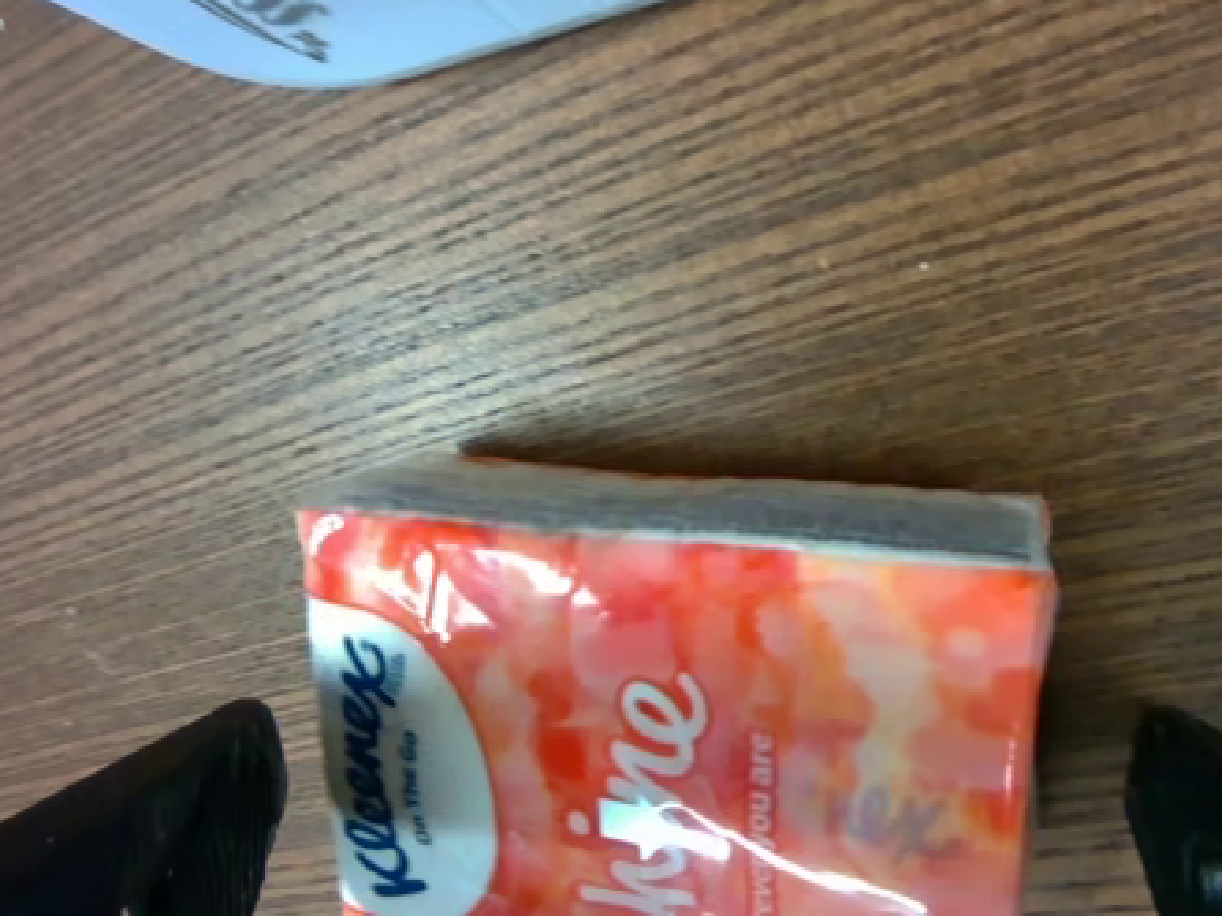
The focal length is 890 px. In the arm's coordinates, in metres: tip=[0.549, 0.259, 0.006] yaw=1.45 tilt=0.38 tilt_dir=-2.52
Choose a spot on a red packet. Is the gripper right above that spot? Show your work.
Red packet: pixel (676, 682)
Going straight down, the gripper lands at: (705, 747)
Offset right in the picture ≈ 0.001 m
Offset up in the picture ≈ 0.012 m
Picture right, in the arm's axes = (cos(yaw), sin(yaw)) = (cos(1.45), sin(1.45)) = (0.121, 0.993)
Picture up, in the arm's axes = (-sin(yaw), cos(yaw)) = (-0.993, 0.121)
Move = offset right × picture right + offset up × picture up = 0.001 × (0.121, 0.993) + 0.012 × (-0.993, 0.121) = (-0.012, 0.002) m
New position = tip + move = (0.549, 0.259) + (-0.012, 0.002) = (0.537, 0.261) m
Distance to move = √((-0.012)² + 0.002²) = 0.012 m
Lined up (within 0.02 m)? 0.012 < 0.02, so yes
